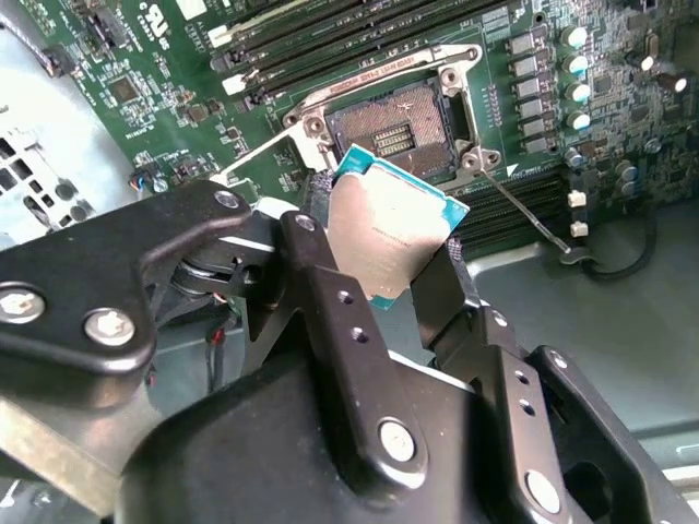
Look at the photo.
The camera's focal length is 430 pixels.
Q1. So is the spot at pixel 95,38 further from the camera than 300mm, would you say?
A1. No

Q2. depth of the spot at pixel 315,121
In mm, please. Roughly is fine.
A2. The spot at pixel 315,121 sits about 218mm away.

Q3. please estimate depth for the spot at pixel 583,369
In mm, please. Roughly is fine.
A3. It's about 196mm away.

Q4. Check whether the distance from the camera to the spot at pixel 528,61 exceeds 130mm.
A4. Yes

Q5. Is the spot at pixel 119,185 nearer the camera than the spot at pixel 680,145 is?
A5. No

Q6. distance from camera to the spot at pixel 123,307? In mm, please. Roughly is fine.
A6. About 64mm.

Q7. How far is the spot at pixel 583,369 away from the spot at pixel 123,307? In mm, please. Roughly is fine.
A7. roughly 198mm

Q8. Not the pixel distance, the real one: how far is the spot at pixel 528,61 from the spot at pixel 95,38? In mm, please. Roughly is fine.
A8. Looks like 206mm.

